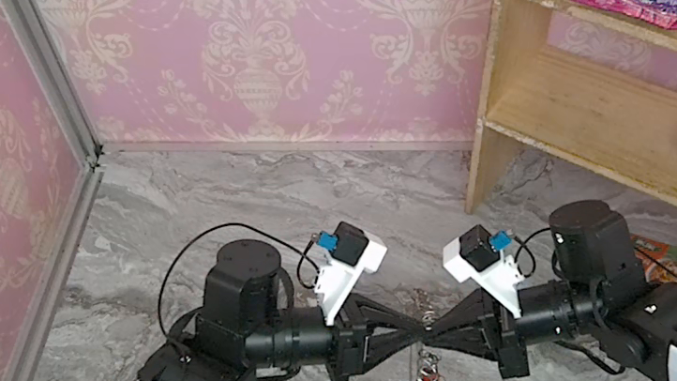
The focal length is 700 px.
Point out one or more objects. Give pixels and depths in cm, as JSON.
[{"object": "green orange food packet", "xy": [668, 263], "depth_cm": 105.4}]
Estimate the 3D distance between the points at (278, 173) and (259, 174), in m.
0.032
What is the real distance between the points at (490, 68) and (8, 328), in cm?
79.5
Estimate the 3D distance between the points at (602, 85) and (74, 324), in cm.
84.3
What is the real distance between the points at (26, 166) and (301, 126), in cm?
44.6
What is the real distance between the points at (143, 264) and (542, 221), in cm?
63.5
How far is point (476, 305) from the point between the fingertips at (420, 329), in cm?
7.0
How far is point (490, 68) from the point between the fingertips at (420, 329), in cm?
38.0
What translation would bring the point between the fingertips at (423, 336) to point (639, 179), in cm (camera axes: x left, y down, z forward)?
-29.0, -17.2, 17.7
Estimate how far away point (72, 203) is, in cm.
122.0
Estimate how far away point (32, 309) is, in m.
1.088
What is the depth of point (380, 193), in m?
1.166
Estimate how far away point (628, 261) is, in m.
0.631
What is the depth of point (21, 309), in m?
1.068
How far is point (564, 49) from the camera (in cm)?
110.7
